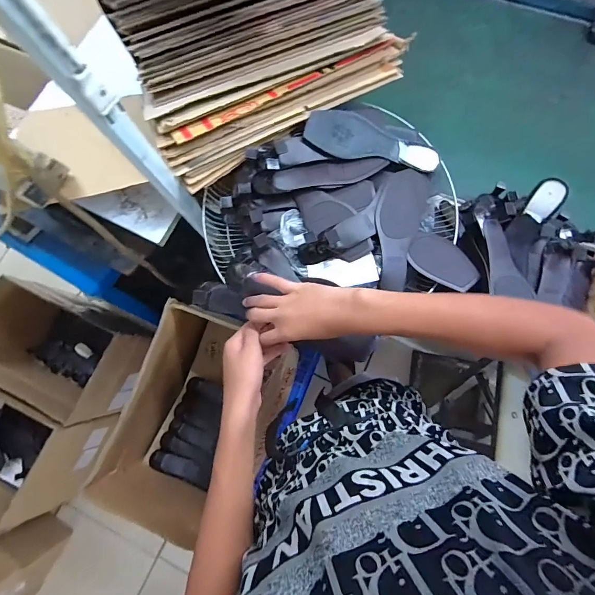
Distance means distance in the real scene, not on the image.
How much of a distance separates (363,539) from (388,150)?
54.7 cm

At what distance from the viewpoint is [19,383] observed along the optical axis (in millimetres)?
1193

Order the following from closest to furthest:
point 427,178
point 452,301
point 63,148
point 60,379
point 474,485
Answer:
1. point 474,485
2. point 452,301
3. point 427,178
4. point 63,148
5. point 60,379

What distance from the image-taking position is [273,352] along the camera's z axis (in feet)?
1.741

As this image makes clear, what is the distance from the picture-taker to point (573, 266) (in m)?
0.571

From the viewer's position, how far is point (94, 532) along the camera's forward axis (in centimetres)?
129.4

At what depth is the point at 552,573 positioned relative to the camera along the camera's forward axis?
191 mm

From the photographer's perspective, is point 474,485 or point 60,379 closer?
point 474,485

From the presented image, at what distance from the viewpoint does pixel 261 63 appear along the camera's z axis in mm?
551

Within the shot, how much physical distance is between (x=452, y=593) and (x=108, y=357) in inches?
43.18

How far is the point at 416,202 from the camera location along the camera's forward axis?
578mm

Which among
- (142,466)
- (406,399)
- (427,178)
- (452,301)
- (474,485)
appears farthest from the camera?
(142,466)

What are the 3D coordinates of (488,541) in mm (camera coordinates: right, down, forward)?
(111, 140, 211)

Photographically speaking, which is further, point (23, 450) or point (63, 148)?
point (23, 450)

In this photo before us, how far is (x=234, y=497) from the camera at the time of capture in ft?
1.386

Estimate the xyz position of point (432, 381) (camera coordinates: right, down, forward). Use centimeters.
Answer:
(54.4, 32.8, 140.7)

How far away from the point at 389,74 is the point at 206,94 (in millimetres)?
313

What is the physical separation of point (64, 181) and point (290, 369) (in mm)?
592

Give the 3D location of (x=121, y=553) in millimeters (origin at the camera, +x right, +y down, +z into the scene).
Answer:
(-581, 841, 1269)

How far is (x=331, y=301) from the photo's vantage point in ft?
1.413

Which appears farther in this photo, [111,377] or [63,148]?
[111,377]

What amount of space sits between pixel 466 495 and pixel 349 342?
0.289m

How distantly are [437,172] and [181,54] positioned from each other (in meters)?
0.470
